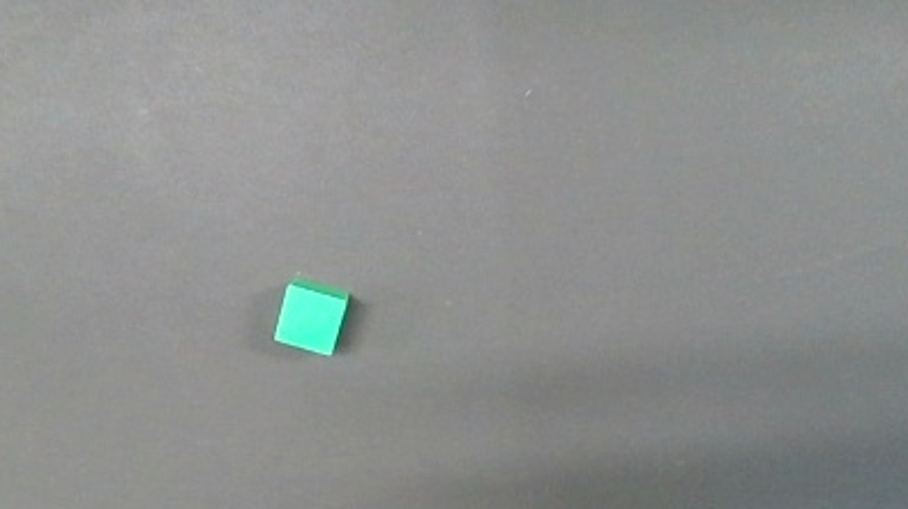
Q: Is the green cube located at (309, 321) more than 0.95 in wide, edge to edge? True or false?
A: True
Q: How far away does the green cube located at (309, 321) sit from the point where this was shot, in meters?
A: Maybe 0.555 m.
